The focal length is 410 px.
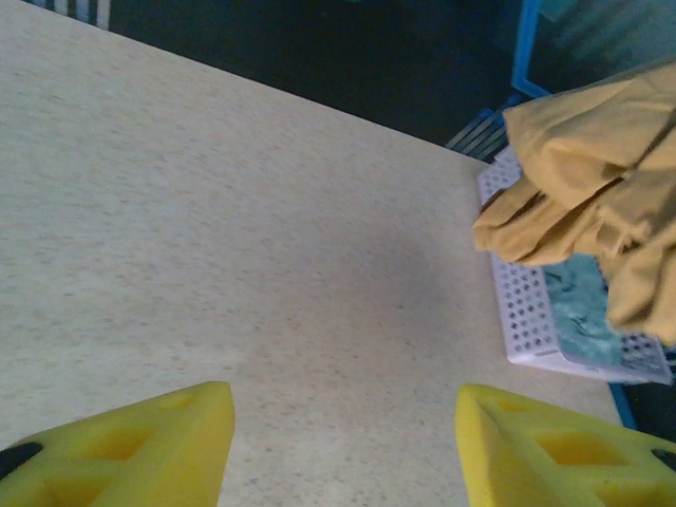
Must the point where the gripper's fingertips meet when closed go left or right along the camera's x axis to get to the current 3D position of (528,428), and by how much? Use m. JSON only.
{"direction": "right", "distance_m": 0.031}

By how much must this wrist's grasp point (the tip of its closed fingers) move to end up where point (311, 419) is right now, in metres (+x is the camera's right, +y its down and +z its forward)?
(-0.026, 0.118, 0.282)

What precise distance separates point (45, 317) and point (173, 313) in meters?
0.091

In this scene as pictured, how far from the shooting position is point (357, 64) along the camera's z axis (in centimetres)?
51.3

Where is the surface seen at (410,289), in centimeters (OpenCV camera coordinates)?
(8.9, 4.5, 50.5)

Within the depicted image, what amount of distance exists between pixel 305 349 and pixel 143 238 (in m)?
0.182

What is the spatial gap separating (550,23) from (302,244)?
0.396m

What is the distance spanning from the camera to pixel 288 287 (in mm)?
420

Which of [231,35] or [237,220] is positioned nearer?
[237,220]

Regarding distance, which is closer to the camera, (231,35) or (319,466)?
(319,466)

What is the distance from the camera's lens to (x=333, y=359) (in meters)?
0.412

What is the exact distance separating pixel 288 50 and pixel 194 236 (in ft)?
0.835

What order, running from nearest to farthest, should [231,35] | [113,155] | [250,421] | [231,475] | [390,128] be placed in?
1. [231,475]
2. [250,421]
3. [113,155]
4. [231,35]
5. [390,128]

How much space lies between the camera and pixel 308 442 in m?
0.366

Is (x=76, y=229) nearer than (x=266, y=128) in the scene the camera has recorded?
Yes

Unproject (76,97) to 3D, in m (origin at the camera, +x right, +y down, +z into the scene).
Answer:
(-0.249, -0.148, 0.388)

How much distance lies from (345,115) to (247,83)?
0.143 meters

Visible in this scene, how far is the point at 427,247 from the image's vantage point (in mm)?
553

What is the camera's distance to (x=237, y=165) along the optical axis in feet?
1.476

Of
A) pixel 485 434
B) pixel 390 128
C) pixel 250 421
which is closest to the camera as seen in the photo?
pixel 485 434

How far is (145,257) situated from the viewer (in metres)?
0.360

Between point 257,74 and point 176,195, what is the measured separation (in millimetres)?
207

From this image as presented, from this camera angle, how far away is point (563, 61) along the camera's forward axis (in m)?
0.539

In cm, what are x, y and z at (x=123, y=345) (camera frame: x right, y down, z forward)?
(-17.0, 7.4, 32.3)

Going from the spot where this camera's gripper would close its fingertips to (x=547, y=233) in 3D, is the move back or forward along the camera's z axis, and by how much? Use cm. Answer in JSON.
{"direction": "forward", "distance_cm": 19.0}

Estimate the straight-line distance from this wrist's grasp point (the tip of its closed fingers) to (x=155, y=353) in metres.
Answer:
0.286

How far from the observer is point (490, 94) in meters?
0.580
